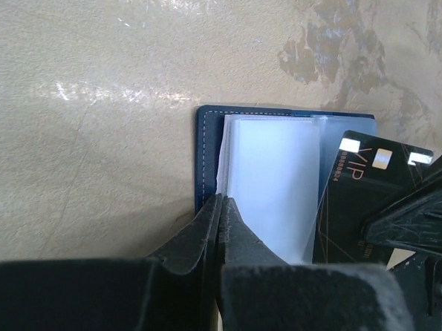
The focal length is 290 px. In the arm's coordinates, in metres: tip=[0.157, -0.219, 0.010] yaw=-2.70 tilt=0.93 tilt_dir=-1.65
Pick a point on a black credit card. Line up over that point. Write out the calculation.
Black credit card: pixel (358, 197)
Going straight down, the gripper lands at: (214, 200)
Error right in the image ≈ 0.082 m
Error up in the image ≈ -0.002 m
Image right, in the arm's axes = (cos(yaw), sin(yaw)) = (cos(-2.70), sin(-2.70)) = (-0.904, -0.427)
Image up, in the arm's axes = (-sin(yaw), cos(yaw)) = (0.427, -0.904)
Move = error right × image right + error up × image up = 0.082 × (-0.904, -0.427) + (-0.002) × (0.427, -0.904) = (-0.075, -0.033) m
Goal = tip + move = (0.157, -0.219) + (-0.075, -0.033) = (0.082, -0.252) m
Distance to move = √((-0.075)² + (-0.033)²) = 0.082 m
Lined up before the move (within 0.02 m)? 0.082 ≥ 0.02, so no
